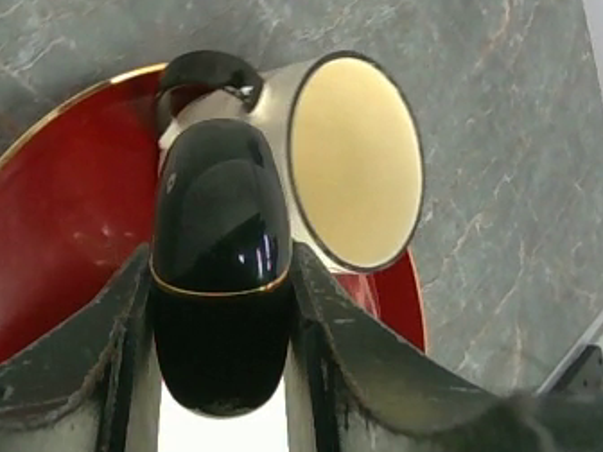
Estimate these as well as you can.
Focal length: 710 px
> Please tell me whether pixel 140,257 or pixel 340,140 is farther from the camera. Tell me briefly.
Pixel 340,140.
> Could you estimate how far pixel 252,95 is from the camera? Use centimeters. Round it. Tell me briefly.
25 centimetres from the camera.
> I want to know how far pixel 225,356 is from the camera. Use centimeters. Round it. Answer in a sentence.
That's 12 centimetres.
> Camera-wise, pixel 331,26 or pixel 557,167, which is closer? Tell me briefly.
Pixel 331,26, I think.
> Camera distance of pixel 393,277? Use centimeters. Round it. Tell me briefly.
Roughly 42 centimetres from the viewpoint.
